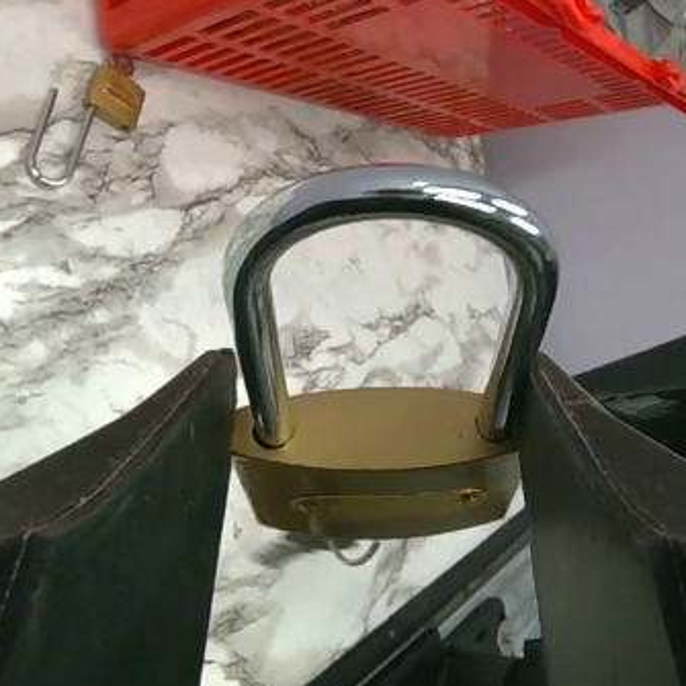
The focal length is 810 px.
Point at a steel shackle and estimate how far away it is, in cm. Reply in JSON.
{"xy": [463, 191], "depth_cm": 10.9}
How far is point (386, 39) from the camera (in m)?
0.450
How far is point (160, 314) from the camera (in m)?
0.452
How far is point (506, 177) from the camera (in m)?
0.859
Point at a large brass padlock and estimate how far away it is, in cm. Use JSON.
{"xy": [369, 461], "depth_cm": 14.8}
